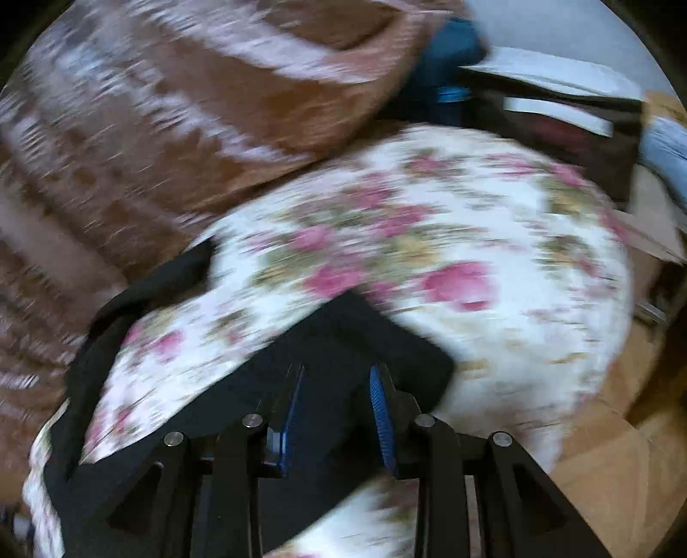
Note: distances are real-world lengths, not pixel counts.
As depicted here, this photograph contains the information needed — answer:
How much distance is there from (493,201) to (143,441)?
1.539ft

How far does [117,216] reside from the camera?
348 millimetres

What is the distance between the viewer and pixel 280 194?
0.422 m

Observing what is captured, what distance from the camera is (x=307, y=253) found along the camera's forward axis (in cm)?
30.4

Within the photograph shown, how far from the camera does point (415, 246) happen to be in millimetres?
246

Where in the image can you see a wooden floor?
(601,451)

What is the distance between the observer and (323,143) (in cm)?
41.3

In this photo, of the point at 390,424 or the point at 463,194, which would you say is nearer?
the point at 390,424

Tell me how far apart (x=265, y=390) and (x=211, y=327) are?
0.138 m

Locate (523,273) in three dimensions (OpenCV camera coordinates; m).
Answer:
(0.148, -0.021, 0.175)

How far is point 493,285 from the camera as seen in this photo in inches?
7.19

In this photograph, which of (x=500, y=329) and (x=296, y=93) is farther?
(x=296, y=93)

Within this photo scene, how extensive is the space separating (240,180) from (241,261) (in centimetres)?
20.0

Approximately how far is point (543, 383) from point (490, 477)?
117mm

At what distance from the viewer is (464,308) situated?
0.605 feet

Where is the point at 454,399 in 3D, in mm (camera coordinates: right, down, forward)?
(74, 64, 149)

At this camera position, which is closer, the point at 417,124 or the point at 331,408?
the point at 331,408

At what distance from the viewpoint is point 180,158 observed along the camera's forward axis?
13.79 inches
